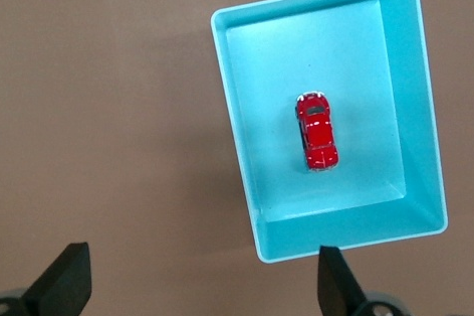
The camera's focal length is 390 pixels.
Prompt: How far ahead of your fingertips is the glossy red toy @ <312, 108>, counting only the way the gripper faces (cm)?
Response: approx. 37.4 centimeters

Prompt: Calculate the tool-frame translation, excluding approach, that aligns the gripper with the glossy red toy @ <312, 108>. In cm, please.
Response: right by 12.3 centimeters, up by 2.5 centimeters

